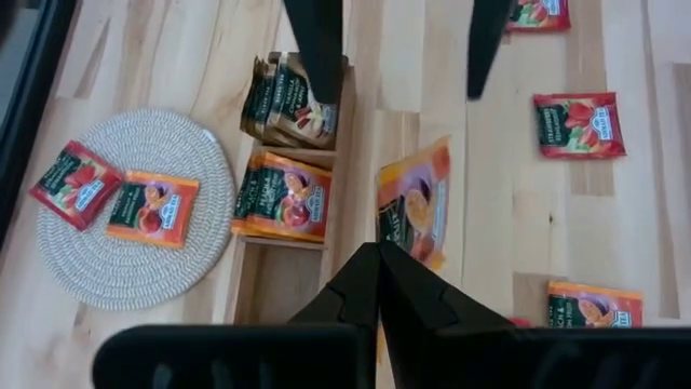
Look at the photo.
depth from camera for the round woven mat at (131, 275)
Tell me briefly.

Roughly 321 mm from the viewpoint.

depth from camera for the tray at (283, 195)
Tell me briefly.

Its depth is about 292 mm.

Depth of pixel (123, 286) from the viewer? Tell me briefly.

Pixel (123, 286) sits about 319 mm away.

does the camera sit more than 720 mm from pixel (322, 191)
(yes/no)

no

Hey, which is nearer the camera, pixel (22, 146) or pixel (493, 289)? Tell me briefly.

Pixel (493, 289) is the nearer one.

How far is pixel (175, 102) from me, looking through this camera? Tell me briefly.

Maybe 366 mm.

